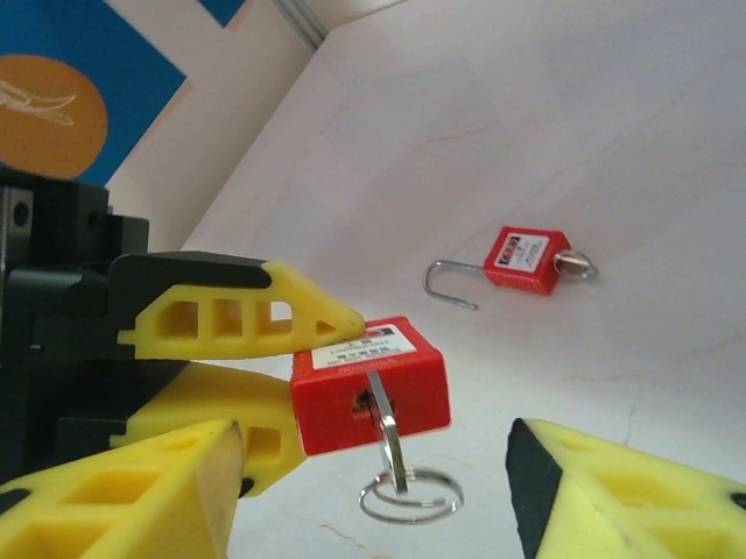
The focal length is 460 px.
Input: Estimate the straight-line distance from the gripper tips to the silver key near (386,434). I need it in cm.
Output: approximately 0.8 cm
